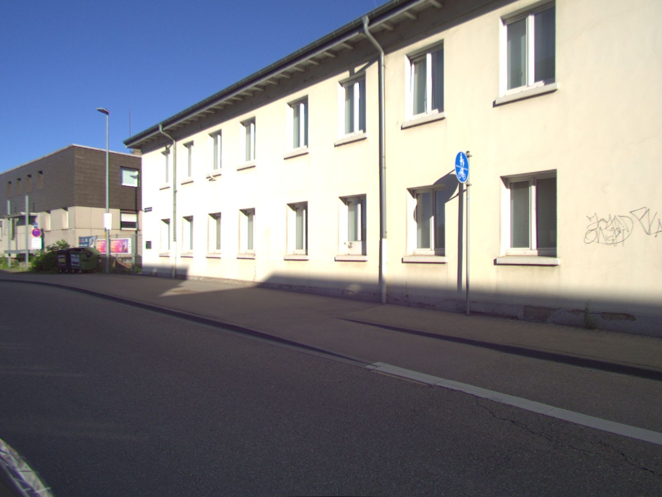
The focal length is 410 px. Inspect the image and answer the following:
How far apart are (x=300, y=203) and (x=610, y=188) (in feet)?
25.4

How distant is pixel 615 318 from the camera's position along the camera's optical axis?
655 centimetres

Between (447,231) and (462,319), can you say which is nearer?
(462,319)

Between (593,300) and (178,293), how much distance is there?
11.0 metres

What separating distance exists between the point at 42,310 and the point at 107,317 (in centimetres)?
273

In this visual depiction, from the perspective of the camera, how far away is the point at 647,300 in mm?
6309

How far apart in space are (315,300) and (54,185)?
25028 mm

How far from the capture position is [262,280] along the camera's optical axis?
13.4 metres

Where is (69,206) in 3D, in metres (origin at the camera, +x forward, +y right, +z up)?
(25.84, -16.16, 2.54)

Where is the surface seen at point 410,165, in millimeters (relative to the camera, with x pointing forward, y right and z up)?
(9413, 1818, 1855)

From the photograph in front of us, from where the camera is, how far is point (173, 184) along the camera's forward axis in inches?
708

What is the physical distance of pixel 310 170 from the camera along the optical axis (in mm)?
11767

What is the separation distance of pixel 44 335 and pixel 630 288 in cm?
1027

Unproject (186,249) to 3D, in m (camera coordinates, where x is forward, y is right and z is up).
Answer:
(17.77, -6.16, -0.02)

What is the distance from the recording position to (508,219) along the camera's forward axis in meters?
8.09

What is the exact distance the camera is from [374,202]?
10.1 metres

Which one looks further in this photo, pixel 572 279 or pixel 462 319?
pixel 462 319

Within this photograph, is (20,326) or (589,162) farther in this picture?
(20,326)

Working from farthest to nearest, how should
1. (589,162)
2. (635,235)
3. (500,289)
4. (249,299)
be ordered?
(249,299), (500,289), (589,162), (635,235)

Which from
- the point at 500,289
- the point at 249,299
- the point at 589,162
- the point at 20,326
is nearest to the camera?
the point at 589,162

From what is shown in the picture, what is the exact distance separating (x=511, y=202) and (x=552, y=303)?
2.06 m

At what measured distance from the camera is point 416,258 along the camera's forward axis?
920cm

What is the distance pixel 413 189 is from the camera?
9.53 meters
